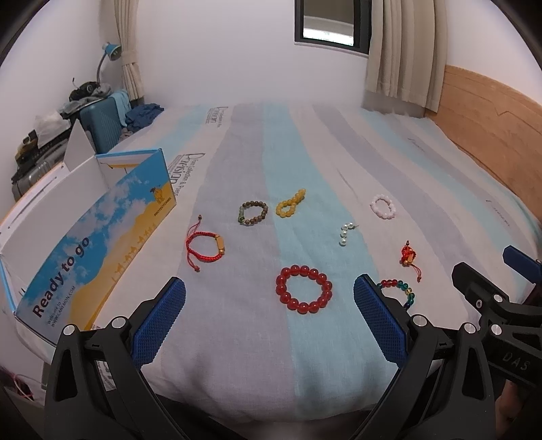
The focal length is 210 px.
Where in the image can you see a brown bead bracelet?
(253, 213)

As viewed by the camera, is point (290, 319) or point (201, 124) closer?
point (290, 319)

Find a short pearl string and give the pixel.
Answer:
[344,233]

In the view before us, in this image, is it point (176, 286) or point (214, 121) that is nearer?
point (176, 286)

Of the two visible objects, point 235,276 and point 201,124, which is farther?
point 201,124

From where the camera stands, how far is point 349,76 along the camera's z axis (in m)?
1.029

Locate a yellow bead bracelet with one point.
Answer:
(290,202)

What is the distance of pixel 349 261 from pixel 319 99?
1209mm

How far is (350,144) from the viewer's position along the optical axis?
72.3cm

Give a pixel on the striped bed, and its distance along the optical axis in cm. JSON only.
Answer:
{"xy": [339, 152], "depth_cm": 64.7}

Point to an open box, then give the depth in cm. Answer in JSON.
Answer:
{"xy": [95, 233], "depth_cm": 19.9}

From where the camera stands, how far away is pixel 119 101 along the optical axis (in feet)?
2.611

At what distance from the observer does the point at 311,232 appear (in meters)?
0.344

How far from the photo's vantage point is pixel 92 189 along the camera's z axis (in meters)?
0.356

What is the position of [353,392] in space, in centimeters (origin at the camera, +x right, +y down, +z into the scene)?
(9.1, 18.5, 15.6)

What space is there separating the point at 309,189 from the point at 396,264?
0.241 m

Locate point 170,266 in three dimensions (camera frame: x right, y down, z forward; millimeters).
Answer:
(-144, 64, 276)

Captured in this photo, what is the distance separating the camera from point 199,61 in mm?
917

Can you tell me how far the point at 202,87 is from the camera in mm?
1032

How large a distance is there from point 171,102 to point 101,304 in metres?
1.289

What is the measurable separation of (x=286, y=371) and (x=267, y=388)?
0.029 metres

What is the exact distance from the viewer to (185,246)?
307 millimetres

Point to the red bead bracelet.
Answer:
[304,289]
